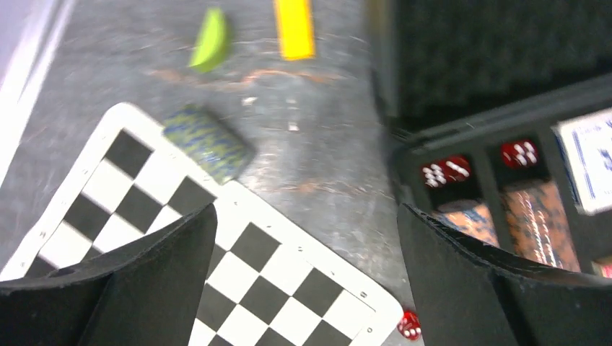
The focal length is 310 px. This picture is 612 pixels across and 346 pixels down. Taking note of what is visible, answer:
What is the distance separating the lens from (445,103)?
23.5 centimetres

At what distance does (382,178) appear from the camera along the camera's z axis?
0.951ft

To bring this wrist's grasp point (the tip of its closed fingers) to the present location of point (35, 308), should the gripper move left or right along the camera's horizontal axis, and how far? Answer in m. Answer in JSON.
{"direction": "left", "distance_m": 0.043}

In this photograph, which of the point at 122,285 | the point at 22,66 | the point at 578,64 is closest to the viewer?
the point at 122,285

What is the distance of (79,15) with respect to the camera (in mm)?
284

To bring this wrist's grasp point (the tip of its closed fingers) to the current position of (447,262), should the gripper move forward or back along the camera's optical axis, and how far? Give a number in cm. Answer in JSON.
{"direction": "back", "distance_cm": 5.3}

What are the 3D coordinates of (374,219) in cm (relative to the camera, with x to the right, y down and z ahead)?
(5.9, 4.2, 29.2)

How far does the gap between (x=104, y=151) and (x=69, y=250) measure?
102 mm

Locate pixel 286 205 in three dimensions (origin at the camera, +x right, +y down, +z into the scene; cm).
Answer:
(-2.2, 2.9, 29.3)

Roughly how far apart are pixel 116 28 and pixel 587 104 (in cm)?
39.8

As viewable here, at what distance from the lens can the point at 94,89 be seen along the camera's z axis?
28.8cm

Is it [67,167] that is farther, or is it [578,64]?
[67,167]

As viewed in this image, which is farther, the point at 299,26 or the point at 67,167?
the point at 67,167

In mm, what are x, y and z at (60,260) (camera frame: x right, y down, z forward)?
(-242, 84, 299)

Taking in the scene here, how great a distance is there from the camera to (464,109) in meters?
0.234

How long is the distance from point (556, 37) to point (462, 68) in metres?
0.067

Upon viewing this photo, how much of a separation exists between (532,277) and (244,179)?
0.825ft

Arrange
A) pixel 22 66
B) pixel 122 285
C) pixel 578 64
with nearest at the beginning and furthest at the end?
1. pixel 122 285
2. pixel 578 64
3. pixel 22 66

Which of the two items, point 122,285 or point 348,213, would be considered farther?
point 348,213

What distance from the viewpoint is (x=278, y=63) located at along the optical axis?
0.934ft

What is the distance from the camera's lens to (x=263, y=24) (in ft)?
0.926

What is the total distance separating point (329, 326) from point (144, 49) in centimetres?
31.3

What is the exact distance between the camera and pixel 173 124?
0.831 feet

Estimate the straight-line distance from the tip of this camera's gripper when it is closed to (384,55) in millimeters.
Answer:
111

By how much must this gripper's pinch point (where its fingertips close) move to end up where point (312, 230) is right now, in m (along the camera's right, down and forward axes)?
(0.003, 0.034, 0.145)

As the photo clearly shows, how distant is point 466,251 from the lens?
0.294ft

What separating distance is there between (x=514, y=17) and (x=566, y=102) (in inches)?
3.23
